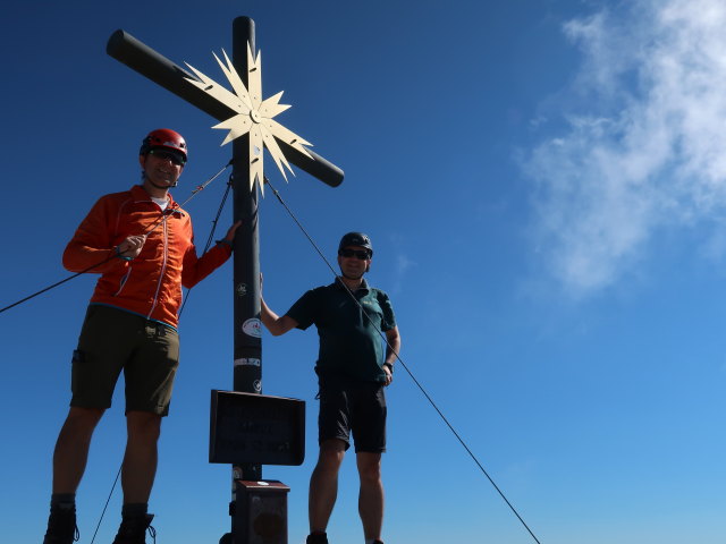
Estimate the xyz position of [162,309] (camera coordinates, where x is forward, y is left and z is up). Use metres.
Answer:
(3.71, 1.12, -0.21)

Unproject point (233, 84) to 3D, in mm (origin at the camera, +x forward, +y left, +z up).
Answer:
(4797, 936, 1352)

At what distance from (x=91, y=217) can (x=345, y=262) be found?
1908 millimetres

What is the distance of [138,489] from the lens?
3.42m

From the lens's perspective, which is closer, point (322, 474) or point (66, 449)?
point (66, 449)

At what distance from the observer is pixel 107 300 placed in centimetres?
357

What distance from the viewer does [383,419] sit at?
460 cm

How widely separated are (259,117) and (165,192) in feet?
4.03

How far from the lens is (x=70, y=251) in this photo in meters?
3.57

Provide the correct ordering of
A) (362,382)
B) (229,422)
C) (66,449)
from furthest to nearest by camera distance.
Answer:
(362,382), (229,422), (66,449)

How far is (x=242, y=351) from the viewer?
4.31 metres

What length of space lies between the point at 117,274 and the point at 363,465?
205 centimetres

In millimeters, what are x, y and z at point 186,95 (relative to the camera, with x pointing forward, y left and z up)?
(4574, 1212, 1212)

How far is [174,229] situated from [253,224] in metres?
0.80

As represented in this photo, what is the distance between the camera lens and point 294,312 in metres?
4.80

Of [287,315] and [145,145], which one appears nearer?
[145,145]

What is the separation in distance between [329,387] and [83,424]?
5.42ft

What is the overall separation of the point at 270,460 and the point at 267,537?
0.50m

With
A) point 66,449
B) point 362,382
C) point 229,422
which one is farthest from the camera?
point 362,382

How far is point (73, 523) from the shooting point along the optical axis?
3199 mm

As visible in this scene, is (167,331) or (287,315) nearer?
(167,331)

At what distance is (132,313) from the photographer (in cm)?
358

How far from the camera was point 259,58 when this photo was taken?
5.09 meters
